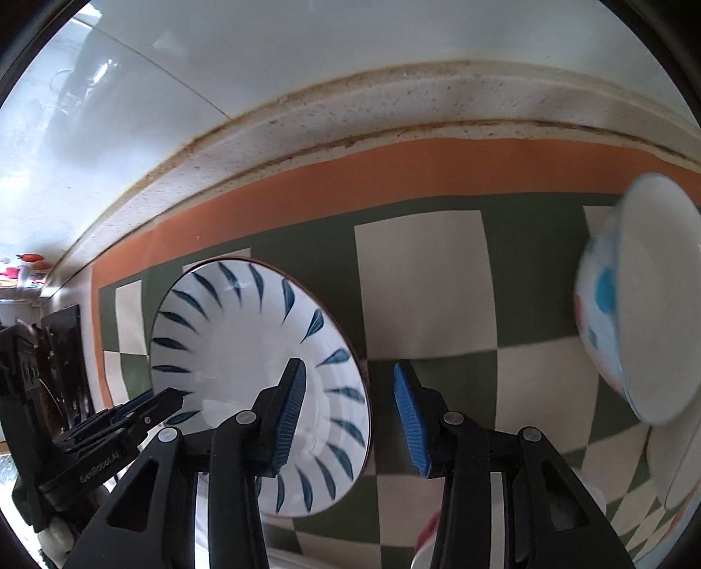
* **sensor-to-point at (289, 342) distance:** 6.2 in
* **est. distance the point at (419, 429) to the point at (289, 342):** 3.9 in
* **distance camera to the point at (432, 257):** 5.5 in
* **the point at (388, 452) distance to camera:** 5.7 in
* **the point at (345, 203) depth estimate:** 6.1 in
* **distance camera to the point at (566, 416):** 4.5 in
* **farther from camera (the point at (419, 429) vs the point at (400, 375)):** The point at (400, 375)
